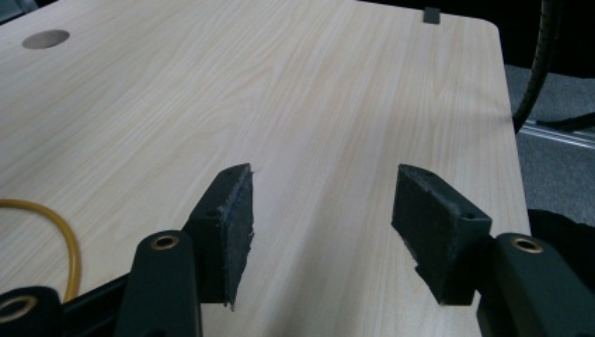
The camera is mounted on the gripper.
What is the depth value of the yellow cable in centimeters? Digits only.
18.0
